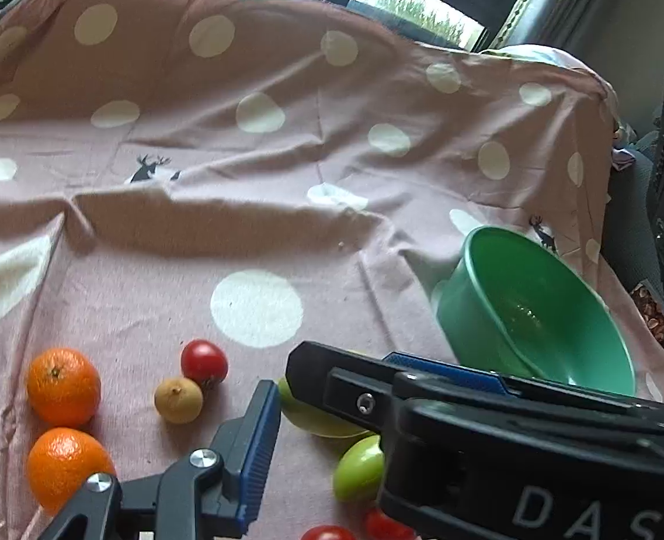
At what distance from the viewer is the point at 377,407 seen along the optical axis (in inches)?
3.04

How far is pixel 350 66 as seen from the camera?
51.5cm

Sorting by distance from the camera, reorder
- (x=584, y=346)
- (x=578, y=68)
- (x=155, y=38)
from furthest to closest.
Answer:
(x=578, y=68) → (x=155, y=38) → (x=584, y=346)

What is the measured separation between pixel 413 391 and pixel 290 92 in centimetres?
49.5

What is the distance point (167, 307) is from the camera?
227 mm

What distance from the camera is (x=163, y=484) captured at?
0.06m

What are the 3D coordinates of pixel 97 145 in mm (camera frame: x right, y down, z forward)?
(-264, -146, 326)

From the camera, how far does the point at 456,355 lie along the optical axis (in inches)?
9.49

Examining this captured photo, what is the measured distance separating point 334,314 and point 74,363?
18.4 cm

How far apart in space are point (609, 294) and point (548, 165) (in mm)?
293

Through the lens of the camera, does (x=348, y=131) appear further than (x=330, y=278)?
Yes

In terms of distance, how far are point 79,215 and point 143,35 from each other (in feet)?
1.16

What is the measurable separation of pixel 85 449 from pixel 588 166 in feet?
2.72

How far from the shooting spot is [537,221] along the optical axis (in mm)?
564

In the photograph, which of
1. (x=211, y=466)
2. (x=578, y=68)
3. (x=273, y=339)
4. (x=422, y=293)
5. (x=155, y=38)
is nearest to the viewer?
(x=211, y=466)

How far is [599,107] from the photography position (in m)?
0.55

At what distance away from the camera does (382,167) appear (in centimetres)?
48.8

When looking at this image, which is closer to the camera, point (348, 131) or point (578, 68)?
point (348, 131)

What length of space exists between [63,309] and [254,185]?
216 mm

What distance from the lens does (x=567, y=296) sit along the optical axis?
323 mm

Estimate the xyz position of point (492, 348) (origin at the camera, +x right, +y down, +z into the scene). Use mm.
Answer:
(101, 48, 205)

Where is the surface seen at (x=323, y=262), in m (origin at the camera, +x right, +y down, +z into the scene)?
(-0.007, -0.006, 0.303)
